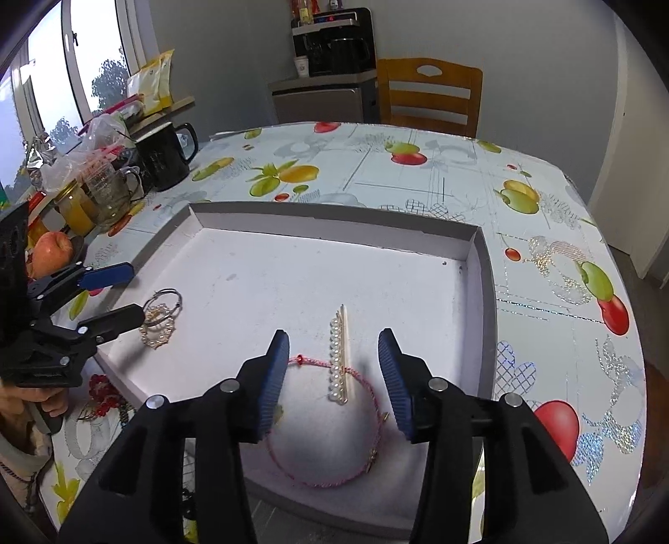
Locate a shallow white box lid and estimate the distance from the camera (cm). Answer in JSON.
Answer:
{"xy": [418, 272], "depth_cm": 18.6}

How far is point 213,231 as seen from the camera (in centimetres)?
26.5

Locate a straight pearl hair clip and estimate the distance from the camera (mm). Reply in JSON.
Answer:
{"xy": [340, 356], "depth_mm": 153}

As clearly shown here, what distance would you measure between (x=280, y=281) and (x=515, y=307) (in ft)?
0.608

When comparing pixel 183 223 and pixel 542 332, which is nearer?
pixel 542 332

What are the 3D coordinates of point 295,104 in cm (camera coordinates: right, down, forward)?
(-14.3, -69.6, 88.0)

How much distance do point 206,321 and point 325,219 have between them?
0.127 meters

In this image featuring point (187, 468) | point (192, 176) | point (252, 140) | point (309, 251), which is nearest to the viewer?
point (187, 468)

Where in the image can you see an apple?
(50,251)

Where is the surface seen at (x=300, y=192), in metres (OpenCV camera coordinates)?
(-0.036, -0.098, 0.296)

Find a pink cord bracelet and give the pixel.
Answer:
(335, 423)

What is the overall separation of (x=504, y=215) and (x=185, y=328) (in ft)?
1.071

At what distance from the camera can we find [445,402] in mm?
67

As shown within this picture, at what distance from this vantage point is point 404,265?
193 mm

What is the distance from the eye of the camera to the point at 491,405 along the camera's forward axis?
6.8 cm

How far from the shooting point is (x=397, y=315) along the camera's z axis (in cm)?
16.7

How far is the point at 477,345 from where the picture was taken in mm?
124

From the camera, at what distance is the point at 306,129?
46.2 cm

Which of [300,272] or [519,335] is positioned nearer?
[519,335]

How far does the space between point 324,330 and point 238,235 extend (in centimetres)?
14.5

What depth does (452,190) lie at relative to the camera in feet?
0.870
